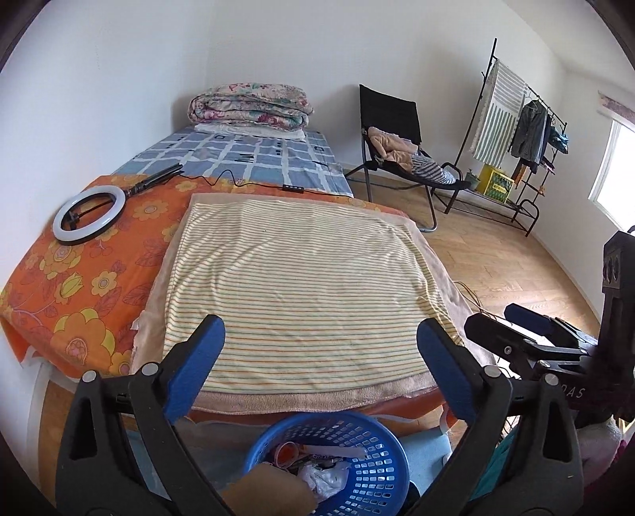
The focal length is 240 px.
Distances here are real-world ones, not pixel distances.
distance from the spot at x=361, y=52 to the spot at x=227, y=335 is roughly 206.6 cm
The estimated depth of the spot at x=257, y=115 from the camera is 125.2 cm.
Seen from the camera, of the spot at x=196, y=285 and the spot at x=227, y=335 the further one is the spot at x=196, y=285.
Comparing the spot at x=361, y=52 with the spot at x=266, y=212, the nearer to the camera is the spot at x=266, y=212.
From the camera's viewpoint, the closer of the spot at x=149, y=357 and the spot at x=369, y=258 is the spot at x=149, y=357.
